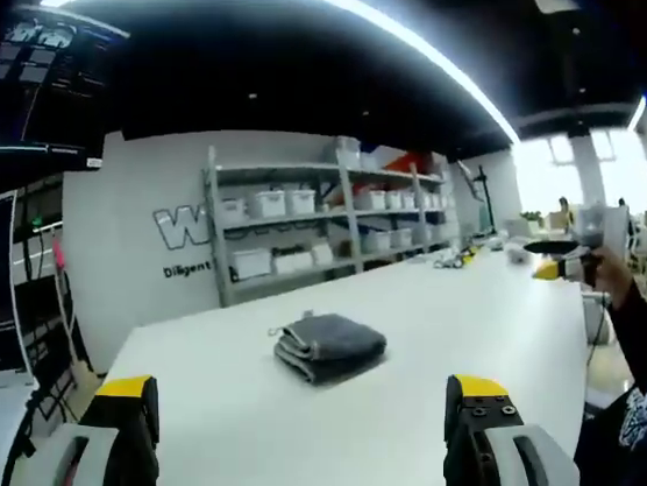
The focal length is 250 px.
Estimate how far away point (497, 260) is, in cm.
103.3
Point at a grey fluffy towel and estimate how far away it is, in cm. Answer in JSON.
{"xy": [326, 346], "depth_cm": 38.1}
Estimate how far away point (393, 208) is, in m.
3.299
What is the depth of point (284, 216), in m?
2.402
